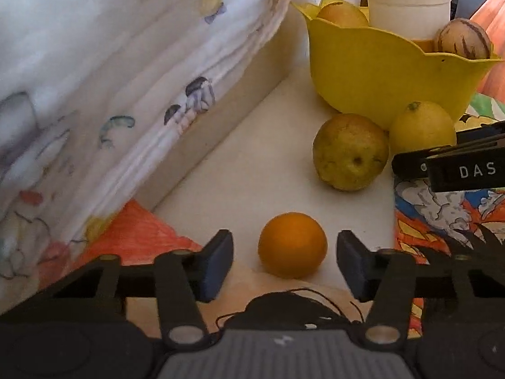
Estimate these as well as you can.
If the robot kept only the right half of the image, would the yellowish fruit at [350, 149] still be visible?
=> yes
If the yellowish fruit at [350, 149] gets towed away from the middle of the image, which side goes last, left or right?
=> left
